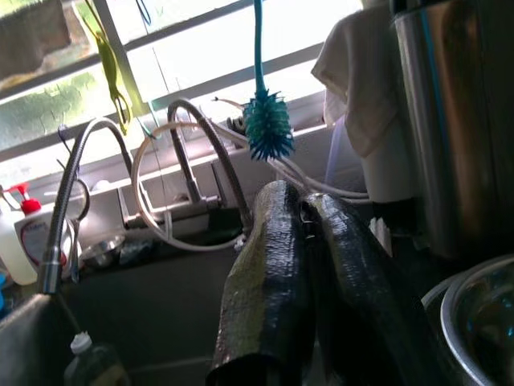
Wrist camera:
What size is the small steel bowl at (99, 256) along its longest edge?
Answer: 7.8 cm.
